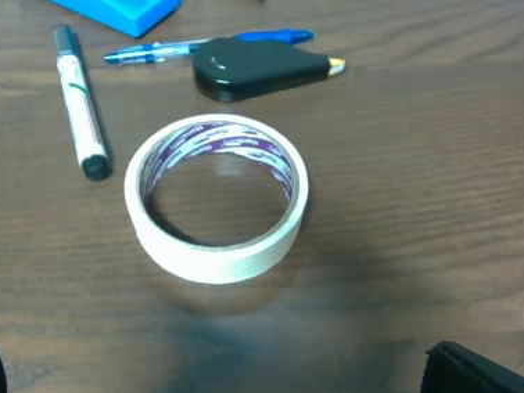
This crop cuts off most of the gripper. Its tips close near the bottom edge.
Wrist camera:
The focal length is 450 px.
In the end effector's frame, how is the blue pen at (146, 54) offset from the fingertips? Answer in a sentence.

Measured from the fingertips in the end effector's frame, the blue pen at (146, 54) lies 0.04 m left, 0.04 m up and 0.25 m forward.

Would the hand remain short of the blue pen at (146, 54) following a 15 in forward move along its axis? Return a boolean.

false

